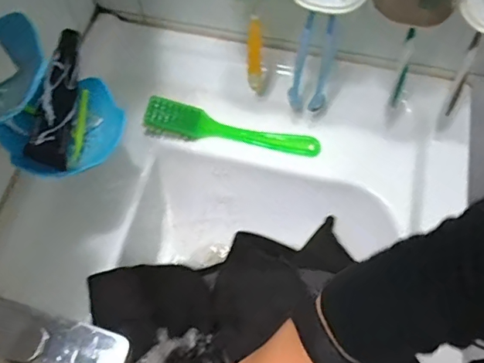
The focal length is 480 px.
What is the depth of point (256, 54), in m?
0.504
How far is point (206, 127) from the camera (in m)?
0.554
